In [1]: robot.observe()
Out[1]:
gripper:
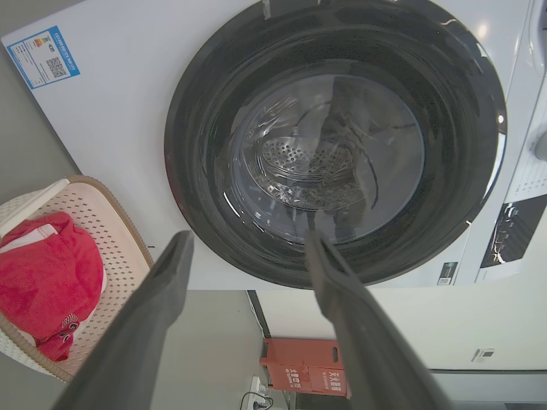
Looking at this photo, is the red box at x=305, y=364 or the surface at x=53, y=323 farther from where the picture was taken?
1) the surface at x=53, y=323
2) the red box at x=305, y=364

2)

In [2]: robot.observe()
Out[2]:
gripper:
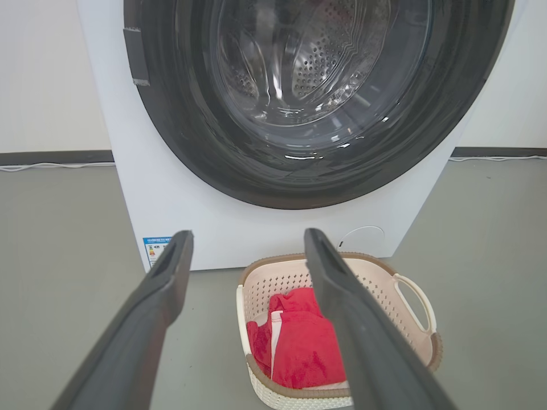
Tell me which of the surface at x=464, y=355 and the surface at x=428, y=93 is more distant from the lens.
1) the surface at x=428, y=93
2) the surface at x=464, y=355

2)

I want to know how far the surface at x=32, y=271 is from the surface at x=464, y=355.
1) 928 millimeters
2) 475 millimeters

1)

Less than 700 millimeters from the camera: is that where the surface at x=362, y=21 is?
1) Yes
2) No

1)

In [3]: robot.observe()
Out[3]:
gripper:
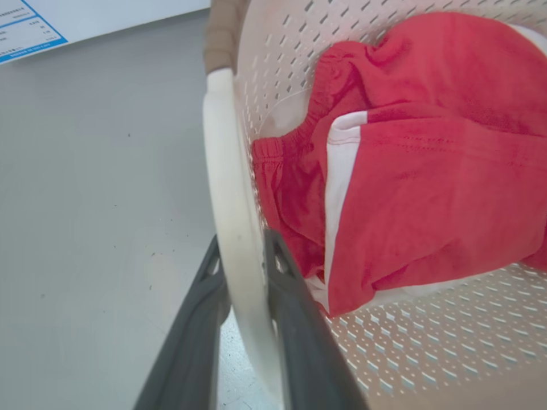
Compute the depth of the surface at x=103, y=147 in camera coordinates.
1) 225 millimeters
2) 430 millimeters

1)

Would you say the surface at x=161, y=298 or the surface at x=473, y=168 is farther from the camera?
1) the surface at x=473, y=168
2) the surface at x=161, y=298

2)

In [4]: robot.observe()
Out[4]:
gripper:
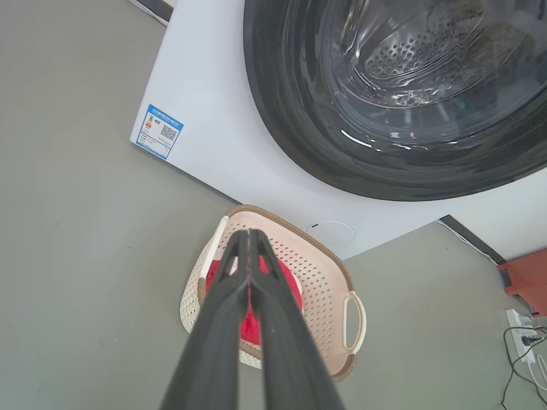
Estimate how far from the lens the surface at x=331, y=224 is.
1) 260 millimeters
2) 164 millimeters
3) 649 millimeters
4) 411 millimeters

3)

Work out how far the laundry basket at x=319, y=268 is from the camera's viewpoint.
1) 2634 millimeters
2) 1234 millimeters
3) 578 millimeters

3)

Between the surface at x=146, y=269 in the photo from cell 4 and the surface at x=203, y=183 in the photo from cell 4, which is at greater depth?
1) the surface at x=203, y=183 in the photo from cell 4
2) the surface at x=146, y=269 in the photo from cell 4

1)

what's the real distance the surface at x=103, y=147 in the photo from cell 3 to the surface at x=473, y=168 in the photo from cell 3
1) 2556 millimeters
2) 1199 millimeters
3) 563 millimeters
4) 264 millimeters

4)

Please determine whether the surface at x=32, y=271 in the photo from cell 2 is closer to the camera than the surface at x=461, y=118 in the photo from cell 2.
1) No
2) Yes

1)

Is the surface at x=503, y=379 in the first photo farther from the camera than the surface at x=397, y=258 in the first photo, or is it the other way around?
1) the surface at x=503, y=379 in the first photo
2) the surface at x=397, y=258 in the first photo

1)

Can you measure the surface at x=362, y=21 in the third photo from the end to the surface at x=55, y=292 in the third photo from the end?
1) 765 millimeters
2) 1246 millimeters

1)

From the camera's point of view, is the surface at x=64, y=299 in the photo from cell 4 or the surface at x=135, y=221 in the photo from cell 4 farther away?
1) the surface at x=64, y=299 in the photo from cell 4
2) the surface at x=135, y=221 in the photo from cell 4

2)

